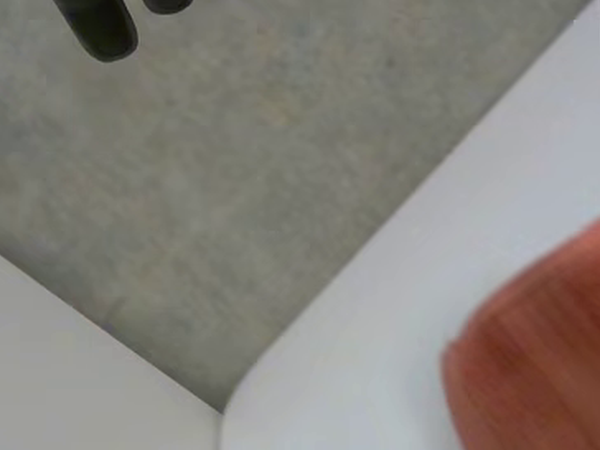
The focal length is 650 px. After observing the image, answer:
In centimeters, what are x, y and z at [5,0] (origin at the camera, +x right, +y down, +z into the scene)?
(-23.9, -18.4, 54.8)

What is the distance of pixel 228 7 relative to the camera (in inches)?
22.10

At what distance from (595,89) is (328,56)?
0.767ft

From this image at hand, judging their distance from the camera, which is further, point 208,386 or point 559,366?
point 208,386

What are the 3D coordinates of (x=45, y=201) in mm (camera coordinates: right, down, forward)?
(-222, -21, 592)

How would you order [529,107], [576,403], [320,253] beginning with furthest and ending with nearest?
[320,253] → [529,107] → [576,403]

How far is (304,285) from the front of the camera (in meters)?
0.630

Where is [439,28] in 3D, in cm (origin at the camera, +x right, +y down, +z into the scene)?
(12.8, -18.0, 57.8)

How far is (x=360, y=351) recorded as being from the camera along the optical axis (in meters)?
0.471

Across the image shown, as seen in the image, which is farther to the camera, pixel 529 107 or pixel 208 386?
pixel 208 386

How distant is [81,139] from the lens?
22.87 inches

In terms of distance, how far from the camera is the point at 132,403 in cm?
54.3

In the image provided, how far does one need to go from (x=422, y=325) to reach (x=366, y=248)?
197 millimetres

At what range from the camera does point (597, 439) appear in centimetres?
24.0

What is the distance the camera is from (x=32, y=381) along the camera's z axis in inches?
18.79

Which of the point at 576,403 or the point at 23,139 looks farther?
the point at 23,139

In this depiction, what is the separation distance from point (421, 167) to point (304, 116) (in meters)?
0.121

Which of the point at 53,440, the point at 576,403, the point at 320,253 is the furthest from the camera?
the point at 320,253

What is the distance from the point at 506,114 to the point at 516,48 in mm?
76

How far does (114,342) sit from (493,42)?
1.455 ft

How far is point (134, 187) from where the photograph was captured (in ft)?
1.952

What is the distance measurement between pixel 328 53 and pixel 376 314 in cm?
24.0

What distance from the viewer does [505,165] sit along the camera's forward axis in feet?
1.601
